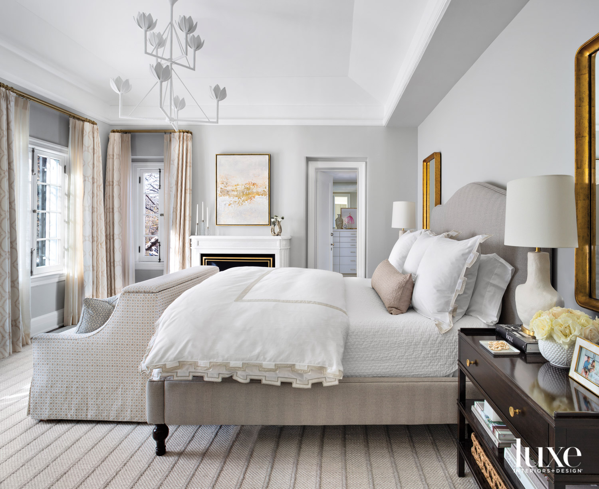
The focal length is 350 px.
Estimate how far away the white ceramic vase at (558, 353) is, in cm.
109.4
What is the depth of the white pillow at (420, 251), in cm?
226.4
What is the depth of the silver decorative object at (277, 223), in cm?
465.2
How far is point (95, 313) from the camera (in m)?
2.031
